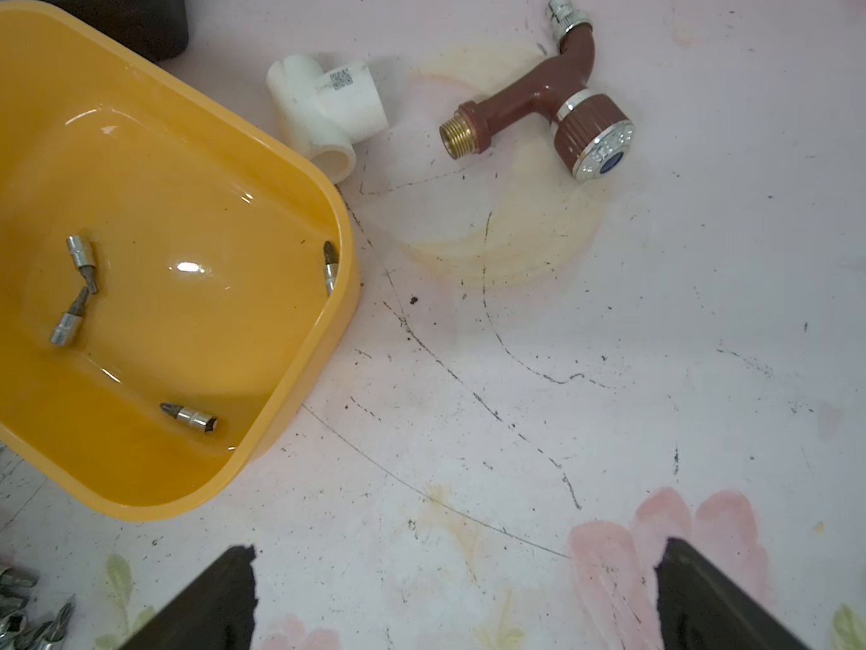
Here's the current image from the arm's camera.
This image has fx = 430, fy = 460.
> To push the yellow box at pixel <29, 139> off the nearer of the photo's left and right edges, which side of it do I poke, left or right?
right
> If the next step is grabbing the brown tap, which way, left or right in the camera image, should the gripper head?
right
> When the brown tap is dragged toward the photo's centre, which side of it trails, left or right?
right
